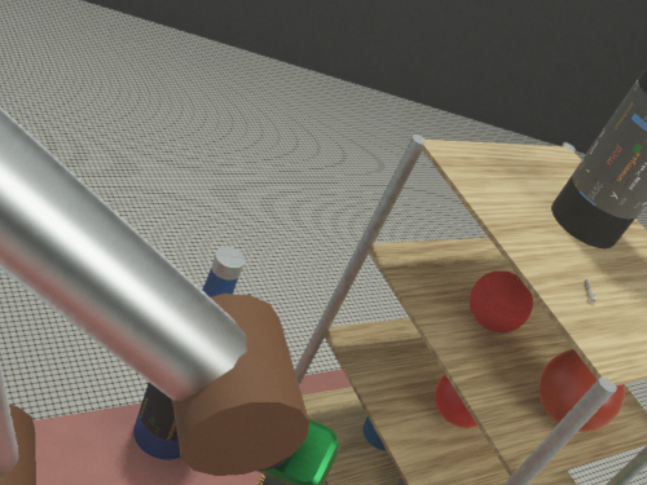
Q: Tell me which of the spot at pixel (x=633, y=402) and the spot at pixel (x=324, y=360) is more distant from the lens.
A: spot at pixel (x=324, y=360)
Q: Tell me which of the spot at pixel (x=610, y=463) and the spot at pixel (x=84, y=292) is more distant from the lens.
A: spot at pixel (x=610, y=463)
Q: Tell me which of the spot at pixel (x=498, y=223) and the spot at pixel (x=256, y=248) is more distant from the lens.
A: spot at pixel (x=256, y=248)
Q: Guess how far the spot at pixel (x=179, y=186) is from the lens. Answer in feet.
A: 9.4
